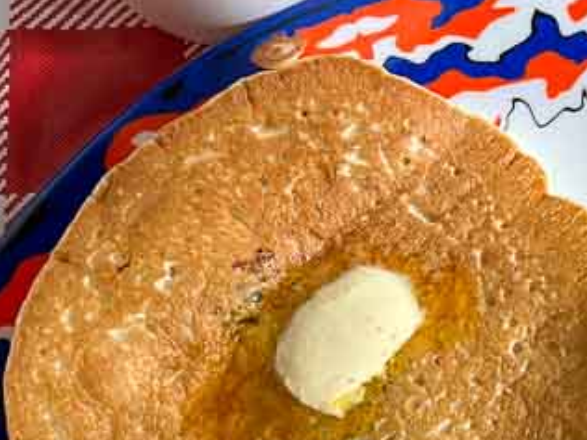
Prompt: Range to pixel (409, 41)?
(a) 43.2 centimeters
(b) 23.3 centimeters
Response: a

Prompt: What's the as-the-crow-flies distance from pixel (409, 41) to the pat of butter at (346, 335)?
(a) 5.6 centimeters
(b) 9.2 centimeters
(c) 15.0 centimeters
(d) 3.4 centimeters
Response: a

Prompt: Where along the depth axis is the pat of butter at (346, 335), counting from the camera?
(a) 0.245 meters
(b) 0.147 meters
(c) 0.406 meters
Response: c

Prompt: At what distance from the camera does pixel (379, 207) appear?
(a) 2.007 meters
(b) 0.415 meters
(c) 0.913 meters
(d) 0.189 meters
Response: b

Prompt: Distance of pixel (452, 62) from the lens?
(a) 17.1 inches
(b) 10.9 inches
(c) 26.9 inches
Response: a

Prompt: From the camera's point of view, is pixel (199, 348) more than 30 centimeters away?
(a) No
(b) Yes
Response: b

